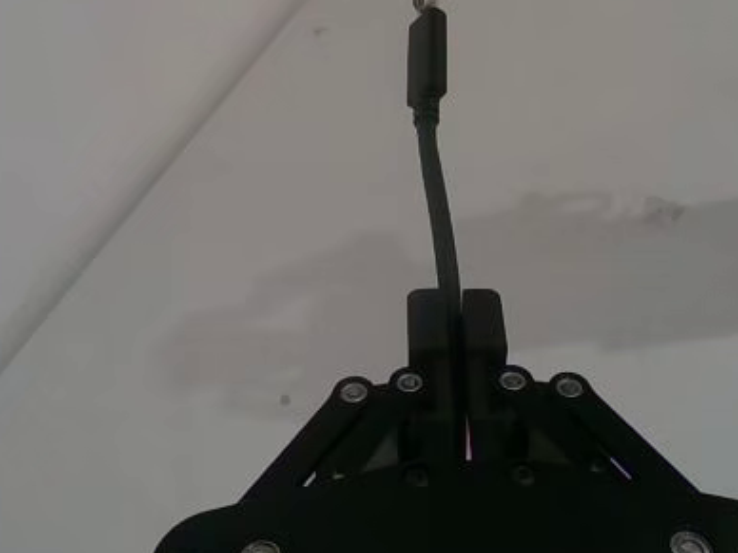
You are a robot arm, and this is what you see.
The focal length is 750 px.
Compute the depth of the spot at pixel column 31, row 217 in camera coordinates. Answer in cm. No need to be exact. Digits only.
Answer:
44
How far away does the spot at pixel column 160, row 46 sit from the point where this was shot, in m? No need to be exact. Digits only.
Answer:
0.48
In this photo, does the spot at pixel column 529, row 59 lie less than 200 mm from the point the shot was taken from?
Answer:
no
